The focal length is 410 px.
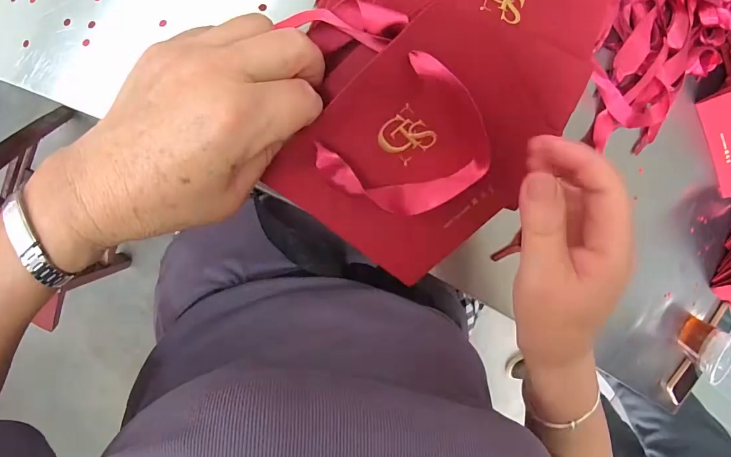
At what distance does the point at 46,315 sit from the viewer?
1.520 feet

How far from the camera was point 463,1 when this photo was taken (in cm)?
19.6

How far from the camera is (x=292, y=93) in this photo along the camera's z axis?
0.516ft

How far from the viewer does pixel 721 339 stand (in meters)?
0.344

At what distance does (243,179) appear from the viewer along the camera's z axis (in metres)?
0.176

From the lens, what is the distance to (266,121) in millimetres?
150

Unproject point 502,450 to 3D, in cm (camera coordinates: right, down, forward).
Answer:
(7.6, 11.8, 18.7)

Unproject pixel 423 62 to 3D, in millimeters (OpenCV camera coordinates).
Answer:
(28, -81, 183)

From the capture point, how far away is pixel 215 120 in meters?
0.140

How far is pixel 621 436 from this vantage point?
95.4cm

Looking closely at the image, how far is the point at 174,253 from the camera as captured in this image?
33.8 cm

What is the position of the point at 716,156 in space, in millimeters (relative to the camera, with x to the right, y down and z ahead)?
(400, -107, 329)
